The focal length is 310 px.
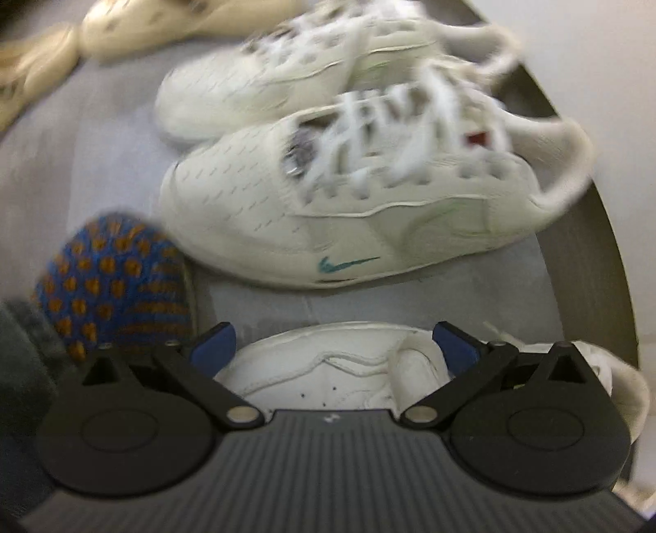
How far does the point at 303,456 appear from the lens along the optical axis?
4.8cm

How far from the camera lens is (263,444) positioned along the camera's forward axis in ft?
0.165

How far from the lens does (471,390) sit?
0.215ft

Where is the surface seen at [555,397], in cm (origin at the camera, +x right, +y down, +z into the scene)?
(5.4, 3.4, 5.4)

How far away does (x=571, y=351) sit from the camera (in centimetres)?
7.2

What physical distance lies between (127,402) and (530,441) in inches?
3.51

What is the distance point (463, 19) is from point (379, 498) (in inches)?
17.71

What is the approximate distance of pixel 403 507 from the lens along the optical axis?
0.117ft

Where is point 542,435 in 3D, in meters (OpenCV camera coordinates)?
(0.043, 0.036, 0.045)

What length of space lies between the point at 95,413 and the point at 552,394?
0.108 metres

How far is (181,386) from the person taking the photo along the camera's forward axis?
0.066 m

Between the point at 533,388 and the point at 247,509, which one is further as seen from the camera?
the point at 533,388

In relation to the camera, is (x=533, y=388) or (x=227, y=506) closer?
(x=227, y=506)

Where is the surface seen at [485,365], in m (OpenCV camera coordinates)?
(0.043, 0.030, 0.076)

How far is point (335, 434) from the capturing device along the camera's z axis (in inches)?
2.13

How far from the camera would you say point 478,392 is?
0.214 ft

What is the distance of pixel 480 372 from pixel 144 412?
0.281 ft

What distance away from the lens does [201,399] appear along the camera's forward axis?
62 mm

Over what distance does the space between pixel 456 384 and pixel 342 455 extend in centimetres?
3.6

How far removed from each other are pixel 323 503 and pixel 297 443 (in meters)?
0.016
